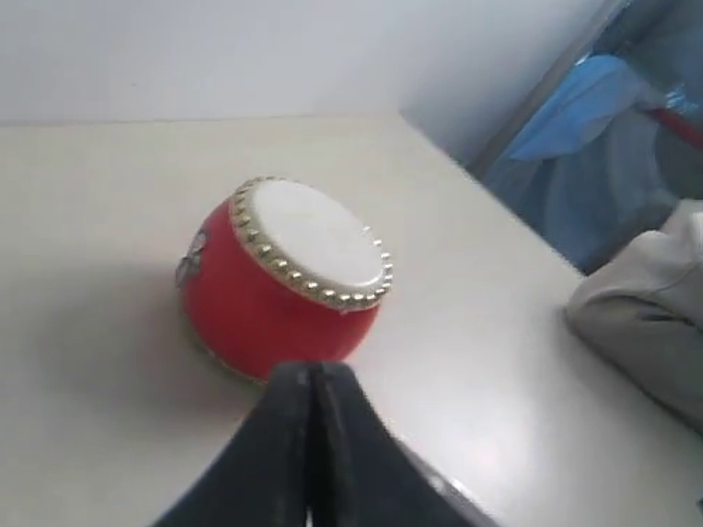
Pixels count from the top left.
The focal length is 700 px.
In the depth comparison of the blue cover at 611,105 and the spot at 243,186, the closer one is the spot at 243,186.
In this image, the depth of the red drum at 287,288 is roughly 0.42 meters.
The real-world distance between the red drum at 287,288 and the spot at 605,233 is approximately 1.94 meters.
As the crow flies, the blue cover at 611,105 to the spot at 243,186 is 1.79 meters.
